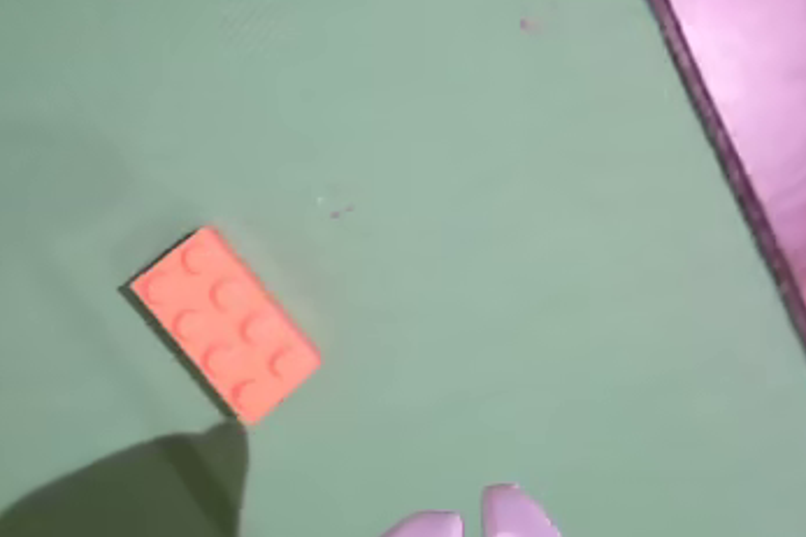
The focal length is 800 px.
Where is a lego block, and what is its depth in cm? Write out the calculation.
Pixel: (233, 331)
Edge pixels: (168, 254), (287, 395)
Apparent size = √((287 − 168)² + (395 − 254)²) = 185 px
True size ≈ 3.5 cm
Distance from the camera = focal length × true size ÷ apparent size = 800 × 3.5 ÷ 185 = 15.1 cm
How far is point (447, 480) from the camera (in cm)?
16.2
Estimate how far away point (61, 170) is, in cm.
15.9
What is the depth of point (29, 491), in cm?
15.3
